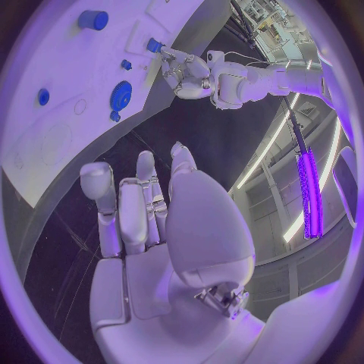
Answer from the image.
**Question:** Estimate the camera's range to the gear at pixel (121, 96).
(A) 10 cm
(B) 6 cm
(C) 29 cm
(D) 17 cm
**Answer:** (D) 17 cm

**Question:** Figure out whether point (234, 115) or point (146, 97) is nearer the camera.
(A) point (146, 97)
(B) point (234, 115)
**Answer:** (A) point (146, 97)

**Question:** Along the viewing direction, how far away is point (242, 158)?
(A) 98 cm
(B) 253 cm
(C) 61 cm
(D) 158 cm
**Answer:** (A) 98 cm

**Question:** what is distance of point (234, 168) to the camera
(A) 348 cm
(B) 627 cm
(C) 193 cm
(D) 107 cm
**Answer:** (D) 107 cm

**Question:** Of point (250, 115) and point (119, 110), which lies nearer to the camera?
(A) point (250, 115)
(B) point (119, 110)
**Answer:** (B) point (119, 110)

**Question:** I'd like the distance from the camera to point (205, 111).
(A) 162 cm
(B) 78 cm
**Answer:** (B) 78 cm

**Question:** Please estimate how far point (119, 110) lies from the gear at pixel (121, 96).
(A) 14 cm
(B) 3 cm
(C) 2 cm
(D) 7 cm
**Answer:** (B) 3 cm

